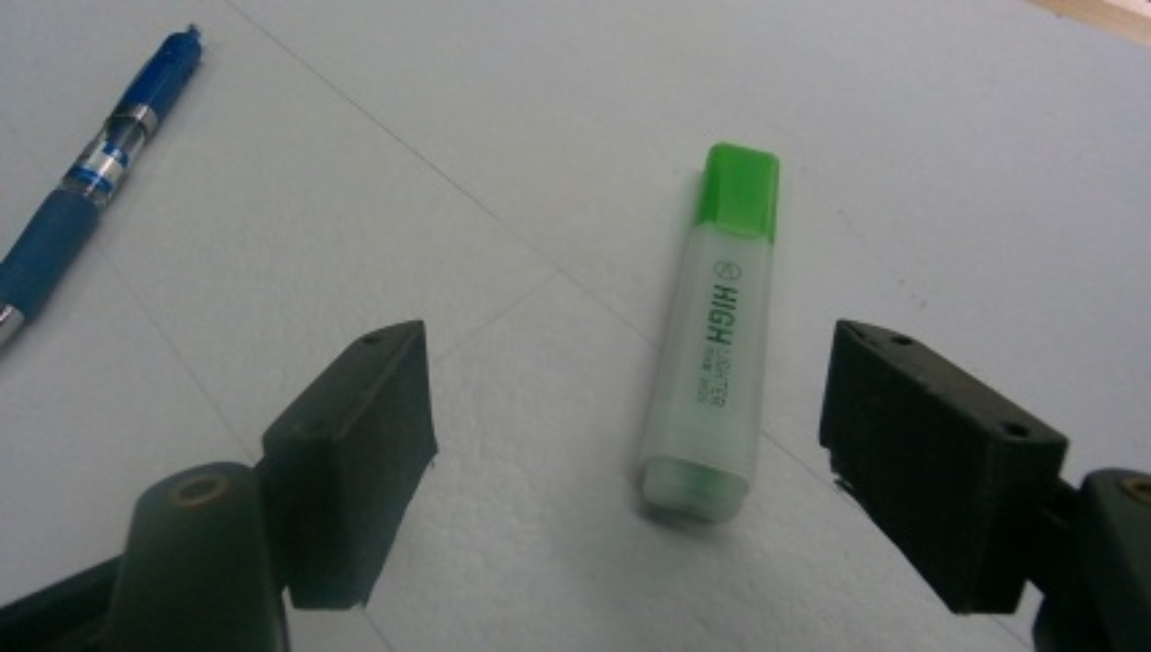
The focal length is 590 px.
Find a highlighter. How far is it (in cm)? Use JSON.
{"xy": [712, 338], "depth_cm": 14.6}
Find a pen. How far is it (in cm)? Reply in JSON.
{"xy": [96, 177], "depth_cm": 17.1}
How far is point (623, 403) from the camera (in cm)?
15.0
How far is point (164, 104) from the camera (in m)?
0.199
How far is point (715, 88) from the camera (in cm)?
23.3
